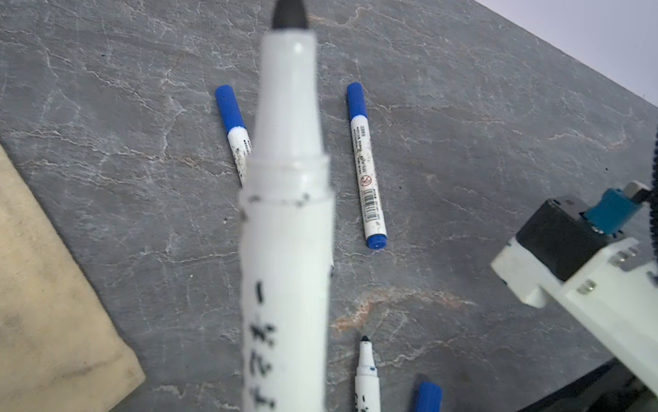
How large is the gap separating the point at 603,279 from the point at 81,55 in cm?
31.1

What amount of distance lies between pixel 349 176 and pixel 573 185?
276 millimetres

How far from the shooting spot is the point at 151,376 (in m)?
0.18

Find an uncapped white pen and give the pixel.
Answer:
[286, 277]

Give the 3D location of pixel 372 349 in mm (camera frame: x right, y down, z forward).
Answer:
(25, 84, 251)

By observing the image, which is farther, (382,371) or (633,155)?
(633,155)

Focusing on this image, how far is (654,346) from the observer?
19.1 cm

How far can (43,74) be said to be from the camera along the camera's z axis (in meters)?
0.22

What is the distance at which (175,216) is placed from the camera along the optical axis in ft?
0.74

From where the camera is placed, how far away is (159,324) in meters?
0.19

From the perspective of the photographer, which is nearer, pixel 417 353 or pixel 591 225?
pixel 591 225

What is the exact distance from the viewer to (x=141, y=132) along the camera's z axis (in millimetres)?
239

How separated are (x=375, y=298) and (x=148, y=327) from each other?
0.476 ft

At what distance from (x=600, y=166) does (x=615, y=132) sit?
0.09 metres

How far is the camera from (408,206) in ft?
1.07

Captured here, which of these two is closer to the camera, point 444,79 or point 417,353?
point 417,353

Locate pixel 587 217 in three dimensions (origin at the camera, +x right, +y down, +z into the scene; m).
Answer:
(0.119, 0.006, 0.209)

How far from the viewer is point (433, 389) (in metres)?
0.25
